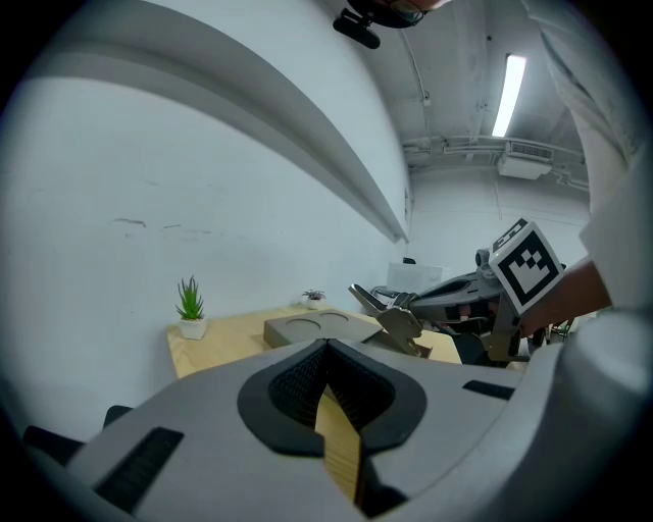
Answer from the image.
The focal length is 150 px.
[request] What's the camera depth reading for the container at (306, 327) (meters)?
[reply] 0.332 meters
[request] Tell me the distance between the camera and point (249, 360). In meters, please.
[reply] 0.072 meters
[request] At what distance from the camera does point (313, 122) appear (meters)?
[reply] 0.499 meters
[request] Can you tell me whether point (440, 212) or point (353, 299) is closer to the camera?
[reply] point (353, 299)
[request] Estimate the camera's range to point (186, 259). In meters, please.
[reply] 0.316 meters
[request] Estimate the true distance between point (353, 299) and the container at (306, 327). In meters, please.
[reply] 0.905 meters
